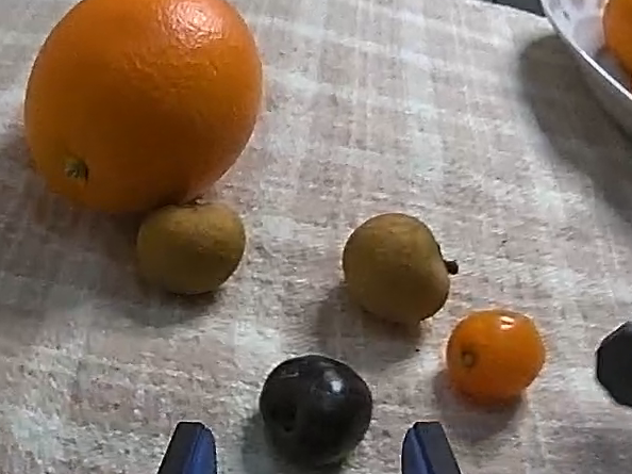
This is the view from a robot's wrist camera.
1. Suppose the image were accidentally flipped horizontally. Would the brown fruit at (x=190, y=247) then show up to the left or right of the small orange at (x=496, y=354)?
Right.
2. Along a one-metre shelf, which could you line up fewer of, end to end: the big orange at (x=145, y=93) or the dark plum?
The big orange.
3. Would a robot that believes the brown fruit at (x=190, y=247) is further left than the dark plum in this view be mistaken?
No.
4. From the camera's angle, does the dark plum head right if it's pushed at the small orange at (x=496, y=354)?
Yes.
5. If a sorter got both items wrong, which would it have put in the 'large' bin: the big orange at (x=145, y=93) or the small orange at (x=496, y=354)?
The small orange.
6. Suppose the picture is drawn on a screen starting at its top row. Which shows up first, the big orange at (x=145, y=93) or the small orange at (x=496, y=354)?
The big orange.
